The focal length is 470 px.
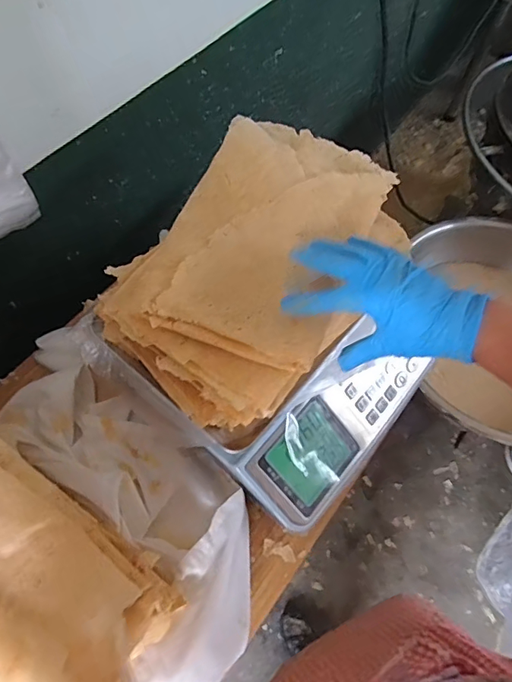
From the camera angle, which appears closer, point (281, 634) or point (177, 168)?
point (177, 168)

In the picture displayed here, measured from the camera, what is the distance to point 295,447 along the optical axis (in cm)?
54.1

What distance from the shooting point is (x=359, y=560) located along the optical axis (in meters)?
1.196

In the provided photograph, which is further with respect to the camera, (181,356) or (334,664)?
(334,664)

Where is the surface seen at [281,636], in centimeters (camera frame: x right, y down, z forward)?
(6.0, 70.1, 111.4)

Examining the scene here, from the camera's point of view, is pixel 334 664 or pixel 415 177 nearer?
pixel 334 664

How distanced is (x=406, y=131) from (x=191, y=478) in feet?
6.712

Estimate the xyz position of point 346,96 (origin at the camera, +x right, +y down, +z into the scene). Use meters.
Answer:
(0.240, -0.652, 1.252)

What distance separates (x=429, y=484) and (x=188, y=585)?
1.003 metres

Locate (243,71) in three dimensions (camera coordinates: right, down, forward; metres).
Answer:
(-0.022, -0.481, 0.835)

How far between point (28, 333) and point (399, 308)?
0.556 m

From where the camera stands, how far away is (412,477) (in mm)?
1331

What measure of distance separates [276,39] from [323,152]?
0.446m

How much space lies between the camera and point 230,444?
0.485 meters

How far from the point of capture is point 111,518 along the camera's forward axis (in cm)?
53.4

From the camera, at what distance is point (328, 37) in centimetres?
105.0

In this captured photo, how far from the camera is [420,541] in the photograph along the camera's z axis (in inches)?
49.58

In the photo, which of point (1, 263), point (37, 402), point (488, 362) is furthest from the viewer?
point (1, 263)

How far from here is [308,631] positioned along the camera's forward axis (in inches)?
43.23

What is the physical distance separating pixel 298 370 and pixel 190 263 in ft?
0.507

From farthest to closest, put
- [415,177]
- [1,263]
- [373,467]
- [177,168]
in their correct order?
1. [415,177]
2. [373,467]
3. [177,168]
4. [1,263]

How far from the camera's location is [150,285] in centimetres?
45.7

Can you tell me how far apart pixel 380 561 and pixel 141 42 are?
3.994 feet
